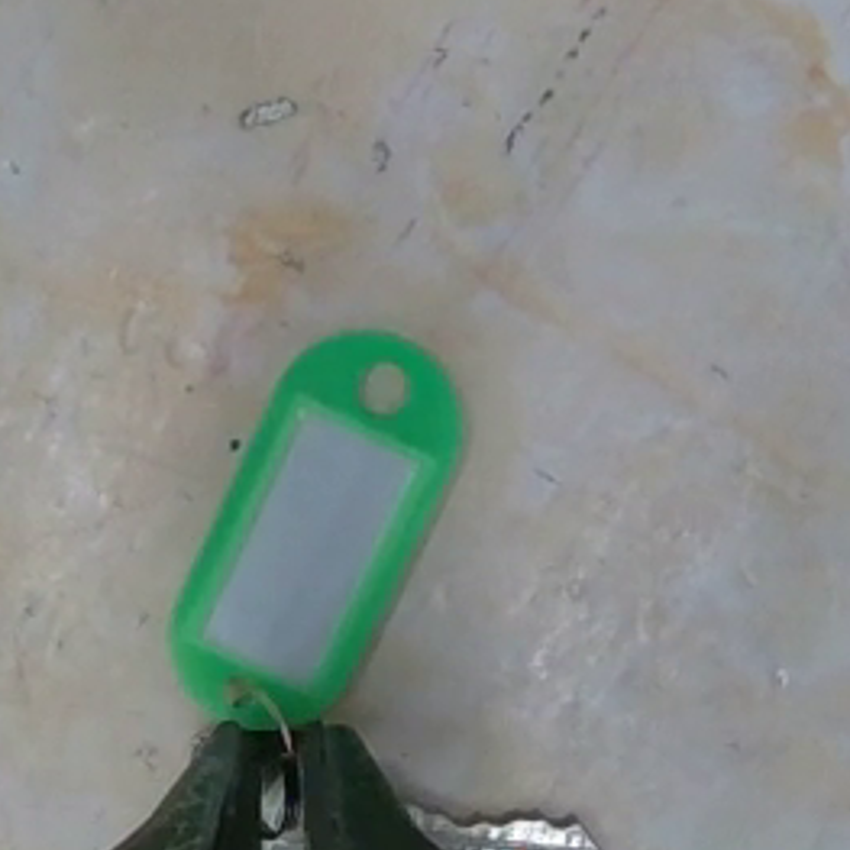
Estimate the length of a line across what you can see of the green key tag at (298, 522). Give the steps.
Real size ≈ 2.3 cm
Endpoints: (226, 489), (405, 572)
Apparent size = √((405 − 226)² + (572 − 489)²) = 197 px
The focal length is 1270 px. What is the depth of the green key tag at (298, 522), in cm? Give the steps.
Depth = focal length × real size ÷ apparent size = 1270 × 2.3 ÷ 197 = 14.8 cm
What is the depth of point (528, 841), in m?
0.16
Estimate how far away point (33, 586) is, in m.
0.15
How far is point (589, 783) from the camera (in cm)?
15.5
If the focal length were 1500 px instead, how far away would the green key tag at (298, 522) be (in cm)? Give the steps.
Depth = focal length × real size ÷ apparent size = 1500 × 2.3 ÷ 197 = 17.5 cm
